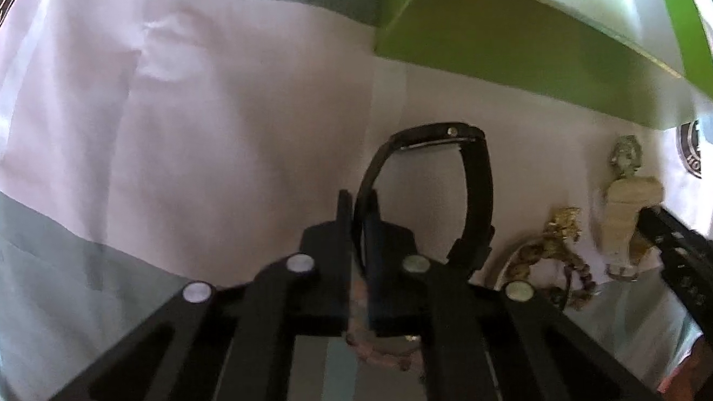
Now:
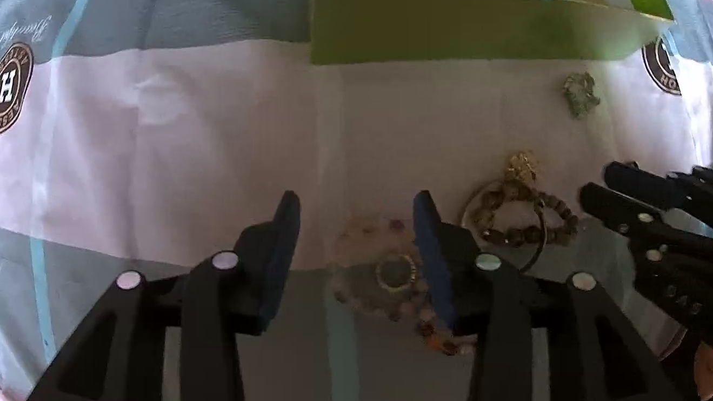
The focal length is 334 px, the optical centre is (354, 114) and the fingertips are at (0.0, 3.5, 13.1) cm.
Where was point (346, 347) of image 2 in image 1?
[340, 392]
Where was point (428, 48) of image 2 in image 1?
[506, 71]
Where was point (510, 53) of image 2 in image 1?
[573, 97]
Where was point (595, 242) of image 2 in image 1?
[601, 309]
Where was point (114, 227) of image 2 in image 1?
[79, 197]
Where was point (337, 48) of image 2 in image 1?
[412, 41]
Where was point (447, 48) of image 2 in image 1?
[523, 75]
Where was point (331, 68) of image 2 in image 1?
[394, 64]
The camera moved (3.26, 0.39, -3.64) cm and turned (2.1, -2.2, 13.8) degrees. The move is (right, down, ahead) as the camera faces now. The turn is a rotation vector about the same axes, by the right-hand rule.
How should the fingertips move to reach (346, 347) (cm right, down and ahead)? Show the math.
Same point in image 1: (340, 392)
Lens distortion: too large to triangulate
Depth by eye ≈ 14.4 cm
Right of the camera ≈ -0.4 cm
Down from the camera ≈ 12.3 cm
From the fingertips = (right, down, depth) − fingertips = (-0.4, 12.3, 14.4) − (0.0, 3.5, 13.1) = (-0.4, 8.8, 1.3) cm
Between the fingers? no
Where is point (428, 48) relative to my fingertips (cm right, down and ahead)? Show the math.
Same point in image 1: (506, 71)
Lens distortion: too large to triangulate
Depth by eye ≈ 18.6 cm
Right of the camera = (x − centre x) × depth ÷ focal length = (428 − 354) × 18.6 ÷ 334 = 4.1 cm
Down from the camera = (y − centre y) × depth ÷ focal length = (48 − 114) × 18.6 ÷ 334 = -3.7 cm
From the fingertips = (right, down, depth) − fingertips = (4.1, -3.7, 18.6) − (0.0, 3.5, 13.1) = (4.1, -7.2, 5.5) cm
Between the fingers? no
